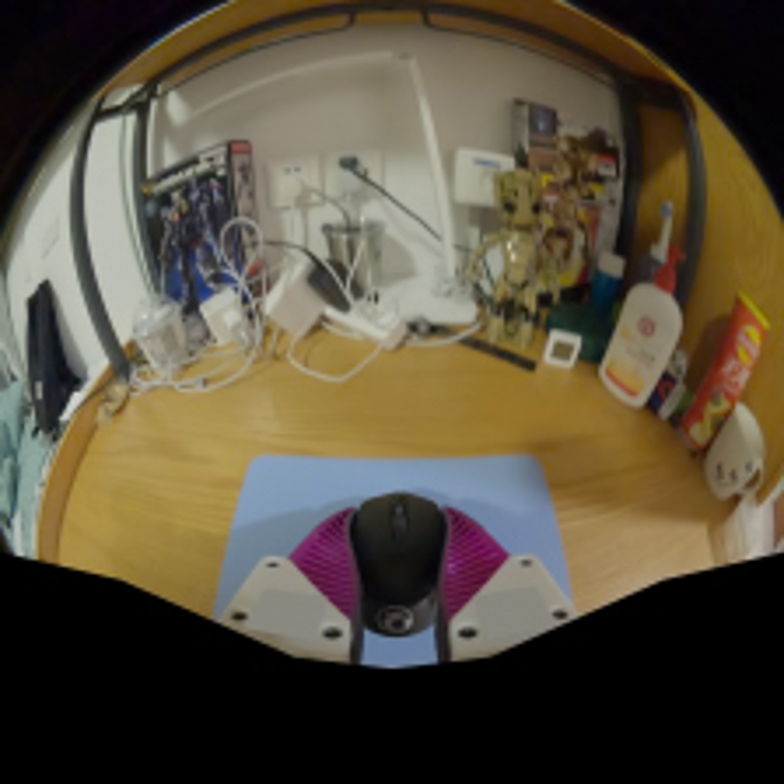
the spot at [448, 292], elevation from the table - 3 centimetres
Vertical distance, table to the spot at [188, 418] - 0 centimetres
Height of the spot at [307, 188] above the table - 19 centimetres
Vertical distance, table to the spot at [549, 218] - 16 centimetres
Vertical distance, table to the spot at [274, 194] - 19 centimetres
